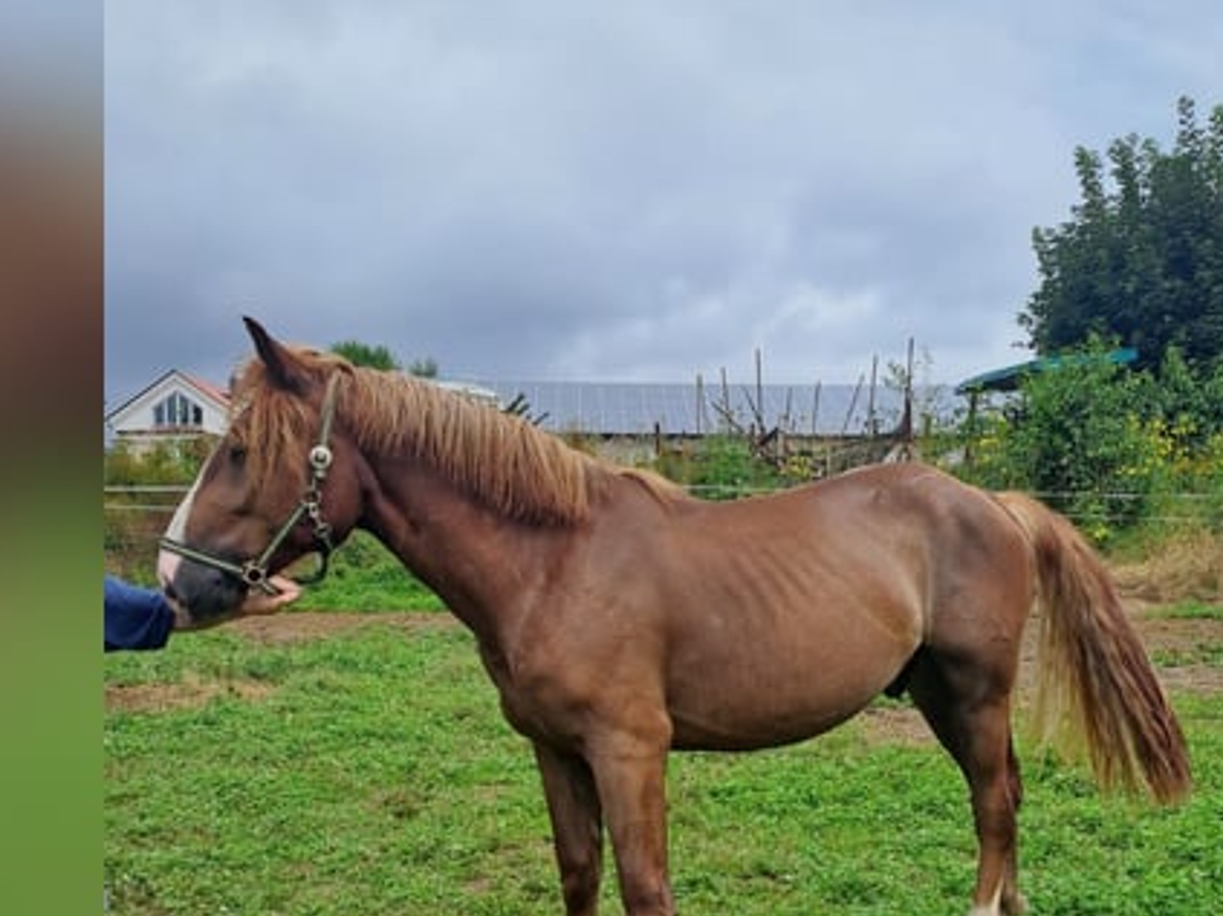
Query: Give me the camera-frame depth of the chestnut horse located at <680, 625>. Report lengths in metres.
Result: 2.82 m.
